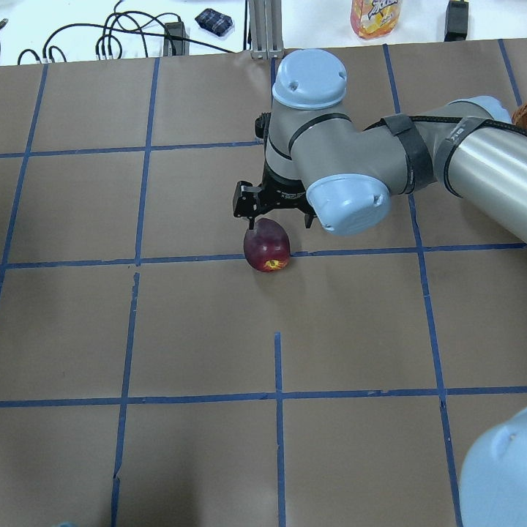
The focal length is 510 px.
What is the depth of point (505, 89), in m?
0.999
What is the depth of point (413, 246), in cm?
87.7
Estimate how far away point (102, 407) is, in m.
0.796
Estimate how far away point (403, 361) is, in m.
0.797
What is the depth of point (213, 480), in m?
0.742
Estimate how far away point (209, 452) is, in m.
0.757
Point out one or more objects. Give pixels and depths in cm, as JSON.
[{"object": "black power adapter", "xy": [457, 14], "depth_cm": 116.6}, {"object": "aluminium frame post", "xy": [265, 16], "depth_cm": 97.7}, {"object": "orange drink bottle", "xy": [369, 19], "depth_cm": 114.6}]
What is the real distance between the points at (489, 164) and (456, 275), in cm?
44.0
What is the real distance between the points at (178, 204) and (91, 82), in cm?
37.3
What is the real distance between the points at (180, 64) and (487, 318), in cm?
78.4
